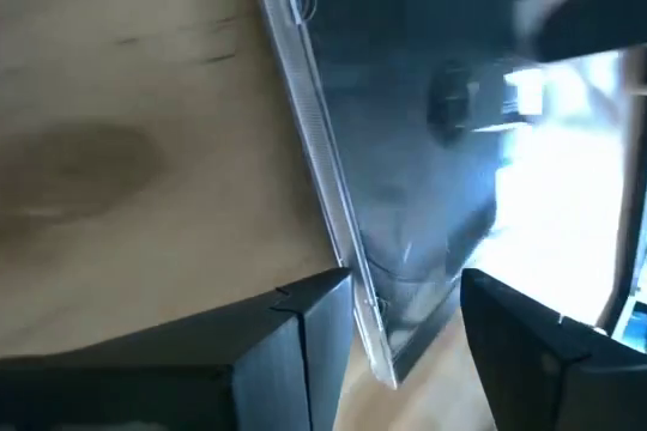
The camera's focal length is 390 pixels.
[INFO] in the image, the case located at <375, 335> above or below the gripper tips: below
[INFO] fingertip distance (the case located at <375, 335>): 0.031 m
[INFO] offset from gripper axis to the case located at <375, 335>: left 0.009 m / down 0.027 m
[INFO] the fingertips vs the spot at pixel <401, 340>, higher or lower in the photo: higher
